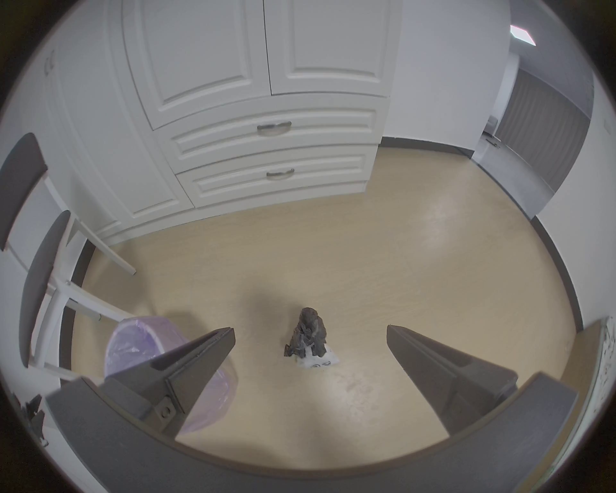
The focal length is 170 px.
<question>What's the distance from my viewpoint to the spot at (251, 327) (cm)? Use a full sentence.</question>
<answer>Measured from the camera, the spot at (251, 327) is 45.4 cm away.</answer>
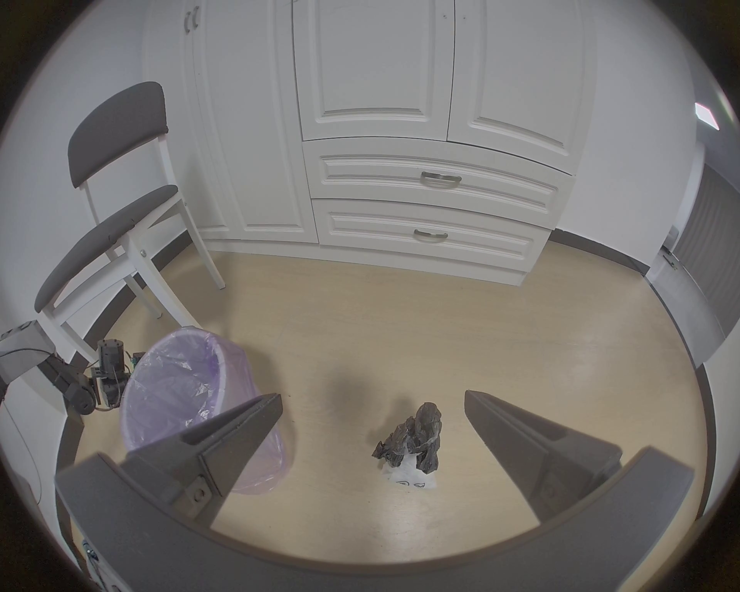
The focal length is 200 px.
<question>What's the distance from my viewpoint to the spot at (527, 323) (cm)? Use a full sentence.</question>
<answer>Measured from the camera, the spot at (527, 323) is 56.2 cm away.</answer>
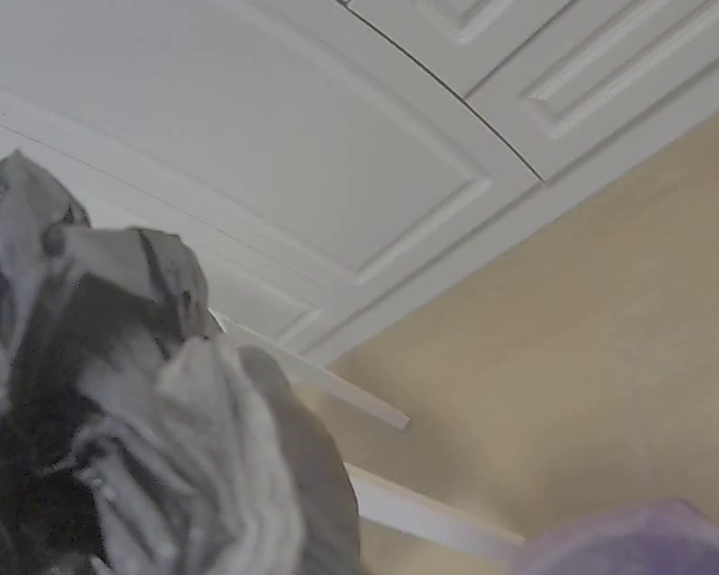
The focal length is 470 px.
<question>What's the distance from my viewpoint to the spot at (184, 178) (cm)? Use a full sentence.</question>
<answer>Measured from the camera, the spot at (184, 178) is 69.5 cm away.</answer>
